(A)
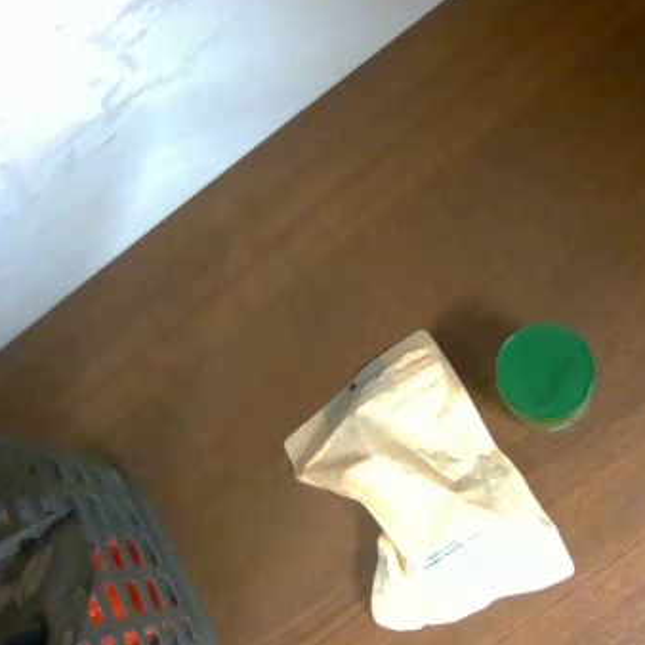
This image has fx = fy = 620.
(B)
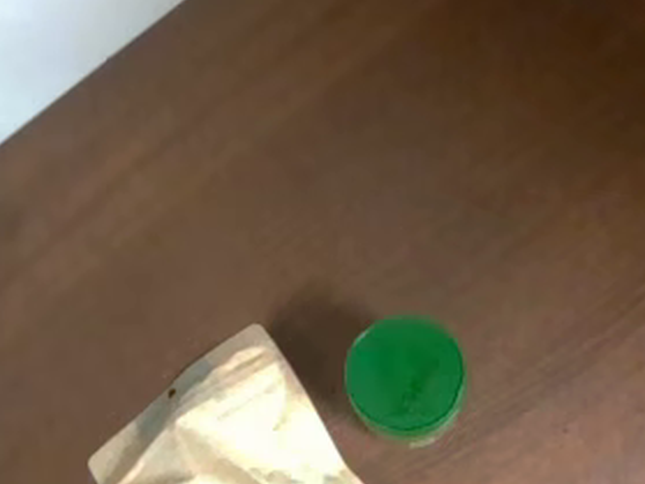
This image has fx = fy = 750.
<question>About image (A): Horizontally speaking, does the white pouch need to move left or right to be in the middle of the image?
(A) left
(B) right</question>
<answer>A</answer>
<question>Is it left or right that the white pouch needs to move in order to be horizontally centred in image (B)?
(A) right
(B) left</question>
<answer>A</answer>
